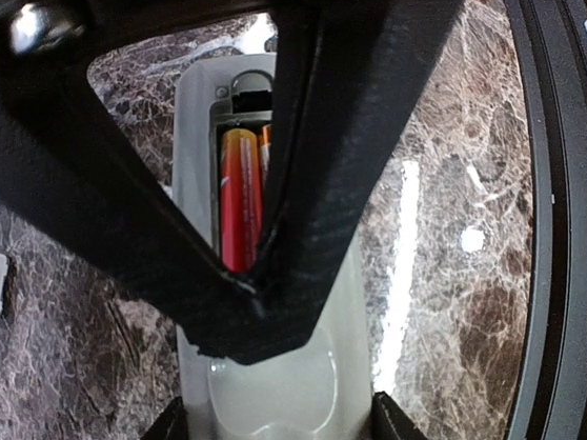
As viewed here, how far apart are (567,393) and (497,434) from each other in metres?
0.034

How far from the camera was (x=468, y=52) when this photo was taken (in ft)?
0.417

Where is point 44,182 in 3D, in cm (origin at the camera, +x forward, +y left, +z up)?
(2.9, 2.4, 0.4)

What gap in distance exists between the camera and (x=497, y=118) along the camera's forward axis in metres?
0.120

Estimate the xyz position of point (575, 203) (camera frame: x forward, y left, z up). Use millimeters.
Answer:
(113, -112, 7)

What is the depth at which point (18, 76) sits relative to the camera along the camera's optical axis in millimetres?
23

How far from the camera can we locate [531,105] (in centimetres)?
12.3

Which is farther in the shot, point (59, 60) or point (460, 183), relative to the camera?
point (460, 183)

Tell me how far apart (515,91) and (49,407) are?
0.696 feet

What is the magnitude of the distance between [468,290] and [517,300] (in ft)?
0.067

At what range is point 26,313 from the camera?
0.098 m

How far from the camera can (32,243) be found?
0.104 m

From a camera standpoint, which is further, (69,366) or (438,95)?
(438,95)

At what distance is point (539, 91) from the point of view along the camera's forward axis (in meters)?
0.125

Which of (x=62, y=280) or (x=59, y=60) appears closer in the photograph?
(x=59, y=60)

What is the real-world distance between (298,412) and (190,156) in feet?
0.237

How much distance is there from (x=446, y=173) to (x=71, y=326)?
0.134m

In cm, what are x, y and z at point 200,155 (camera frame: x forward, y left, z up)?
(9.6, 2.6, 1.8)

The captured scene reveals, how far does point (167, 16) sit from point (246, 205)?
0.201 ft

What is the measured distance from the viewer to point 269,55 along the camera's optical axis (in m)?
0.098

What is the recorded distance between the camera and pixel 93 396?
9.3cm
